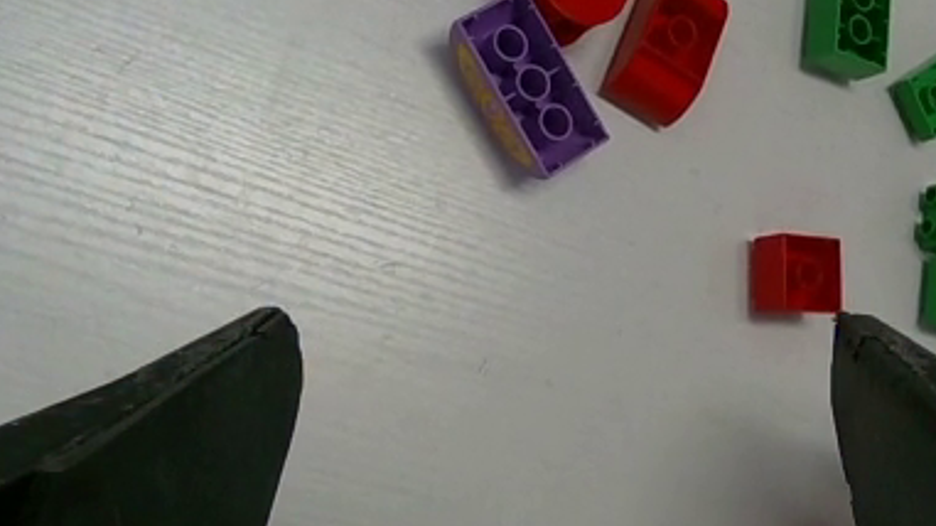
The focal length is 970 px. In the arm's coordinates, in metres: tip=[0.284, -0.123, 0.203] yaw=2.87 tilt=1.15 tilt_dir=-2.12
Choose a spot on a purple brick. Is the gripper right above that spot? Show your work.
Purple brick: pixel (531, 82)
Going straight down, the gripper lands at: (269, 367)
Offset right in the picture ≈ 0.081 m
Offset up in the picture ≈ 0.105 m
Picture right, in the arm's axes = (cos(yaw), sin(yaw)) = (cos(2.87), sin(2.87)) = (-0.963, 0.268)
Picture up, in the arm's axes = (-sin(yaw), cos(yaw)) = (-0.268, -0.963)
Move = offset right · picture right + offset up · picture up = 0.081 · (-0.963, 0.268) + 0.105 · (-0.268, -0.963) = (-0.106, -0.079) m
Goal = tip + move = (0.284, -0.123) + (-0.106, -0.079) = (0.178, -0.202) m
Length of the move = √((-0.106)² + (-0.079)²) = 0.132 m
Lined up (within 0.02 m)? 0.132 ≥ 0.02, so no
